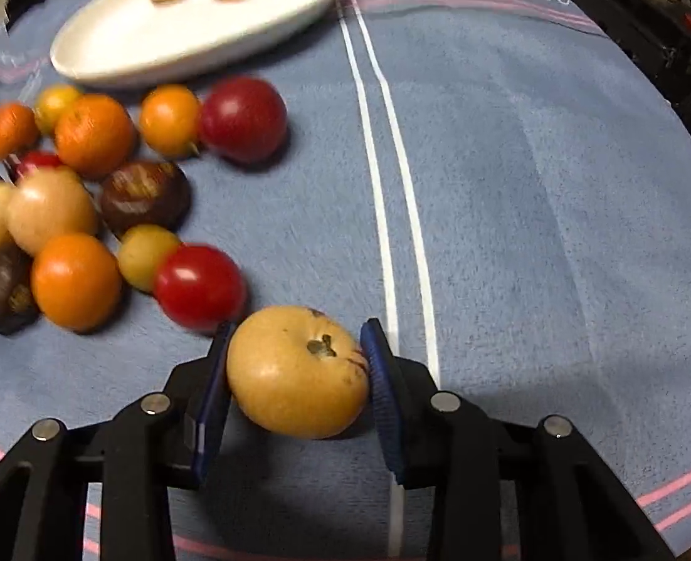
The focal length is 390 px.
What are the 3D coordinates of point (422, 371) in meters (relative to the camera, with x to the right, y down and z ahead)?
(0.020, 0.023, 0.095)

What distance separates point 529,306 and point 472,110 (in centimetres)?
10.7

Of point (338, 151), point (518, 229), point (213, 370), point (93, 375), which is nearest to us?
point (213, 370)

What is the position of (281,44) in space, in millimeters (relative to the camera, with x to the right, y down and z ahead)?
(-40, -157, 221)

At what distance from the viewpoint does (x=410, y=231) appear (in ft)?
0.49

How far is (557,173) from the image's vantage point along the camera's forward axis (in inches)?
6.31

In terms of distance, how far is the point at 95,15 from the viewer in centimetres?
24.5

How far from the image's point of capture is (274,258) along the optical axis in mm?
150

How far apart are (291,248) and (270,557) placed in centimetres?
11.4

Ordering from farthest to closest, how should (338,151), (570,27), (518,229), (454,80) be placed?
1. (570,27)
2. (454,80)
3. (338,151)
4. (518,229)

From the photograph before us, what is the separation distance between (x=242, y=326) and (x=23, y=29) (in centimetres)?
62.2

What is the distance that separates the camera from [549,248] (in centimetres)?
14.5

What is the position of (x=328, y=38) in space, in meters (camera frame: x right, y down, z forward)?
(-0.008, -0.162, 0.223)

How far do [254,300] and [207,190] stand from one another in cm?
6.3

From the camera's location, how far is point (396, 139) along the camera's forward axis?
172 millimetres

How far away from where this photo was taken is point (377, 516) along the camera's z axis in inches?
4.00

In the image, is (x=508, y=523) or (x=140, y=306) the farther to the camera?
(x=140, y=306)

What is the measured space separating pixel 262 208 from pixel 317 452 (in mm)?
102

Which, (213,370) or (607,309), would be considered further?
(607,309)

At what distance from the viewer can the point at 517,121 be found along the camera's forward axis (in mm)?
175

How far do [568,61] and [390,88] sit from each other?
14.2cm

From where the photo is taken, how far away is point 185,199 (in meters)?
0.16

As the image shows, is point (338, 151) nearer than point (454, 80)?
Yes
